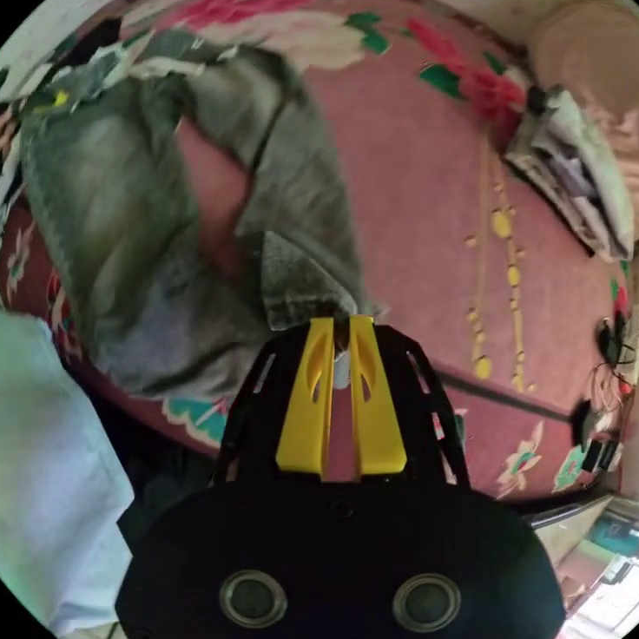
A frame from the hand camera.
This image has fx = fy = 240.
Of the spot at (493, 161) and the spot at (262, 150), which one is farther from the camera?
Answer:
the spot at (493, 161)
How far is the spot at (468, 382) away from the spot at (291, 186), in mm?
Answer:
~400 mm
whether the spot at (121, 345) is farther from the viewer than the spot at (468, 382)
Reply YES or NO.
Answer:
NO
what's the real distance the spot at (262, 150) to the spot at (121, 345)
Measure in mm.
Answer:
~338 mm
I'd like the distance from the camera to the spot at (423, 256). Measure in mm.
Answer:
~333 mm
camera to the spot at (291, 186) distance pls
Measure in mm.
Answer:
~317 mm
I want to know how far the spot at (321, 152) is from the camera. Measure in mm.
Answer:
~320 mm
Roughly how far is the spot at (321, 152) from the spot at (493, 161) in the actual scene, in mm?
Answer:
~375 mm
